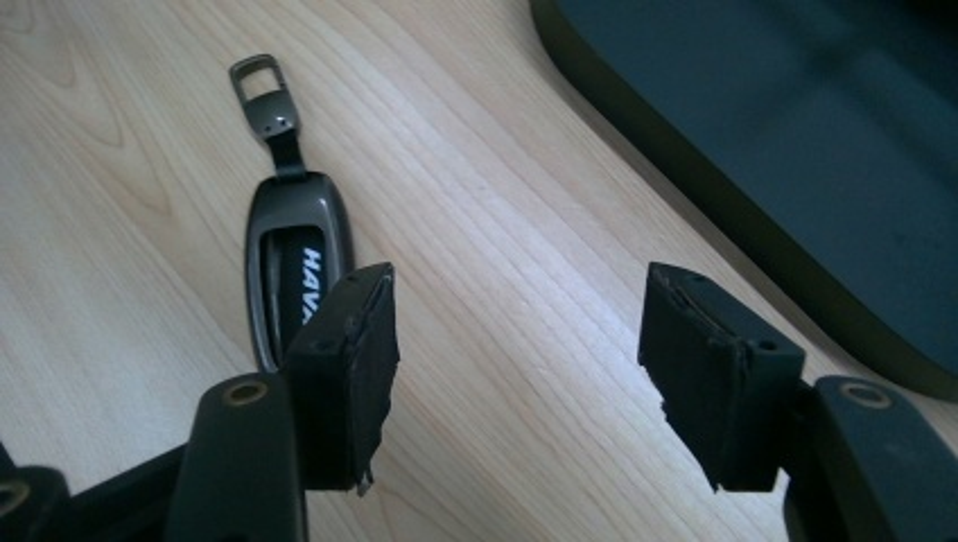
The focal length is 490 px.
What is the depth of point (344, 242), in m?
0.18
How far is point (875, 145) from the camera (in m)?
0.21
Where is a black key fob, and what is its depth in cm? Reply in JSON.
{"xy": [297, 229], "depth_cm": 18.3}
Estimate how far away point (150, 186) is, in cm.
20.6
